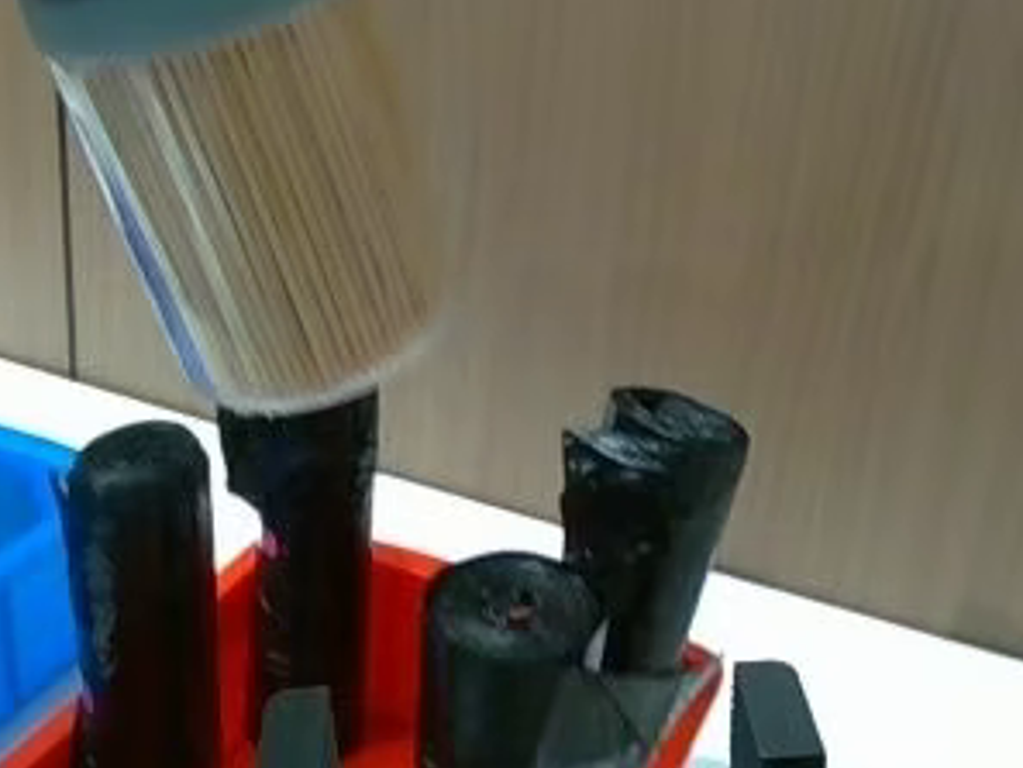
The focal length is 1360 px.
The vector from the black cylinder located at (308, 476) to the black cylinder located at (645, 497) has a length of 11.2 centimetres.
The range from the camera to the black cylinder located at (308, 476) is 44.3 centimetres.
